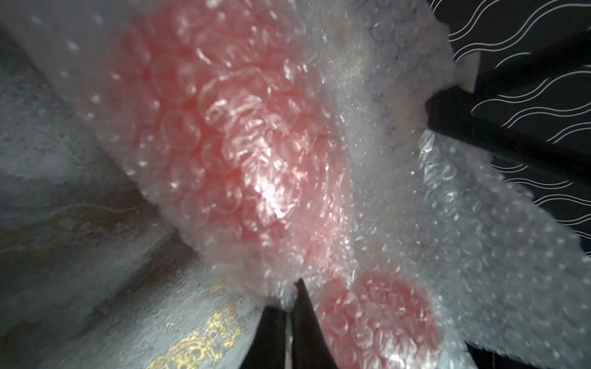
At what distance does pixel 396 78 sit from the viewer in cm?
11.2

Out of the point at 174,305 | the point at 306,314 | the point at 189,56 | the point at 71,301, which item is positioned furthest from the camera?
the point at 174,305

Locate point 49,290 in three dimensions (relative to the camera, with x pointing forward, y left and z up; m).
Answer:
(0.095, 0.112, -0.049)

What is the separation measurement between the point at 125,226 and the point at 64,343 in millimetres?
52

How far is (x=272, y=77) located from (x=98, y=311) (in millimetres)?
136

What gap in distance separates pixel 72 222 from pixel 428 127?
18.3 centimetres

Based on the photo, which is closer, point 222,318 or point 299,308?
point 299,308

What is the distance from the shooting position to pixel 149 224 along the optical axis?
4.78 inches

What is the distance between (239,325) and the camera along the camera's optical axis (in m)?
0.143

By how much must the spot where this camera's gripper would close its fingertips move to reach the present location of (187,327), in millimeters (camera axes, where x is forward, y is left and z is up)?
(30, 63, -35)

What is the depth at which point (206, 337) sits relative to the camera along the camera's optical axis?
130 millimetres

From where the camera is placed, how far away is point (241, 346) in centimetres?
14.1

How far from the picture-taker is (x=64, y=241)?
0.330 feet

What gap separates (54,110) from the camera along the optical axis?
105 mm

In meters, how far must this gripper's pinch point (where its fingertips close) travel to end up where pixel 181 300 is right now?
0.076

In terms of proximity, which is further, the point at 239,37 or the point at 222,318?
the point at 222,318

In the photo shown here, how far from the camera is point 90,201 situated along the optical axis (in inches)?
4.27

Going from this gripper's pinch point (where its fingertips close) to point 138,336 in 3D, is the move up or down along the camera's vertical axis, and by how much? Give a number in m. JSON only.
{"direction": "down", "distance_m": 0.030}

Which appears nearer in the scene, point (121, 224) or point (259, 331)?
point (259, 331)

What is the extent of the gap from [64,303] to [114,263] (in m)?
0.022

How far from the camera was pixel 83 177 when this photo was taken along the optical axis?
10.8 cm

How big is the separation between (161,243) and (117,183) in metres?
0.040

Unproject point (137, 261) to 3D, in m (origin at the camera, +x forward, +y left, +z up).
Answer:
(0.116, 0.087, -0.044)

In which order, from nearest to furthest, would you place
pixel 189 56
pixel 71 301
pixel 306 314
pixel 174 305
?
pixel 189 56 → pixel 306 314 → pixel 71 301 → pixel 174 305

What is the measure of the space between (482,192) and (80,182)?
207mm

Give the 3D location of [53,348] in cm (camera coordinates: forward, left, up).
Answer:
(9.4, 10.8, -7.3)

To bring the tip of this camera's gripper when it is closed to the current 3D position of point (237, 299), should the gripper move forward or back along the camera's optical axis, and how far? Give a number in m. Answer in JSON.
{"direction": "forward", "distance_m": 0.049}
